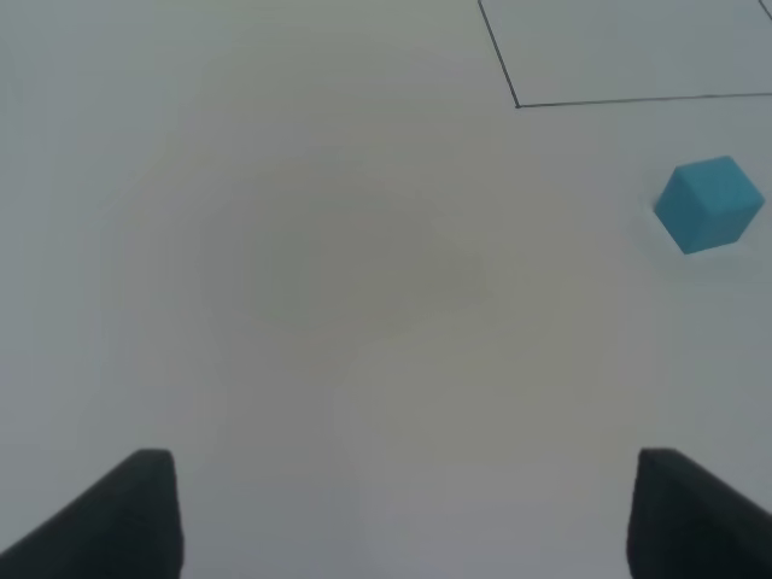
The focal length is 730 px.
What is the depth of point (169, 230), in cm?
43.6
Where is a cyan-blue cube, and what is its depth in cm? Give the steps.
Location: (708, 204)
Opposite edges: (681, 166), (734, 240)
Size in pixels = sqrt((734 - 681)^2 + (240 - 166)^2) = 91 px
Real size: about 5.8 cm
Distance from the camera = focal length * real size / size in pixels = 730 * 5.8 / 91 = 46.5 cm
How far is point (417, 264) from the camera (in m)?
0.436
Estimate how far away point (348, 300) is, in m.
0.415
